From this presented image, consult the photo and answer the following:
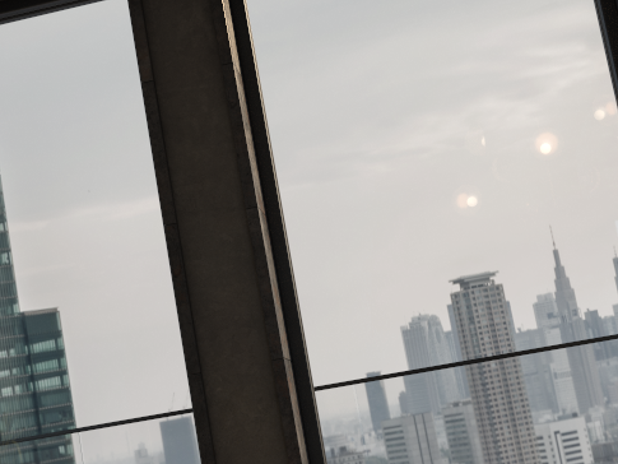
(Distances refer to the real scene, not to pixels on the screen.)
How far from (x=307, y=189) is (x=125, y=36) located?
3.48ft

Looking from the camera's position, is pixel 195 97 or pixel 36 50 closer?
pixel 195 97

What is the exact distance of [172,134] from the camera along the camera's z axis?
4.53 metres

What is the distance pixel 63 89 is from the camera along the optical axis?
490 centimetres

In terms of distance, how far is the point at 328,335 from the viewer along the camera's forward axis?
4.60m

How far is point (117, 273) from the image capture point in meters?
4.74

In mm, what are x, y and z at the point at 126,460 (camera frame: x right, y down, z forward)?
(-758, 952, 4604)

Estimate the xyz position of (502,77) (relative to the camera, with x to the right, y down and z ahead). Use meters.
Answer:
(0.79, -0.63, 4.70)

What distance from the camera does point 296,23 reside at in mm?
4834

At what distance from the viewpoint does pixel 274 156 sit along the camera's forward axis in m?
4.75

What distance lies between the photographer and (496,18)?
4.74 metres

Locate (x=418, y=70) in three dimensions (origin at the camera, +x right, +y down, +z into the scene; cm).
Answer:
(45, -66, 474)

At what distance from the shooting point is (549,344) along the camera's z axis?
14.8 ft

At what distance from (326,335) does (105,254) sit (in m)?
1.01

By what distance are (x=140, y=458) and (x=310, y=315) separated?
3.02 feet

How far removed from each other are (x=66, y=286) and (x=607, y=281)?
7.28 feet

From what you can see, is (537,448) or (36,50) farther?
(36,50)

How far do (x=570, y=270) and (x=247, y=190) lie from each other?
1.32 m

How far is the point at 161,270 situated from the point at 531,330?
154cm

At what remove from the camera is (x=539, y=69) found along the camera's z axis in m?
4.69
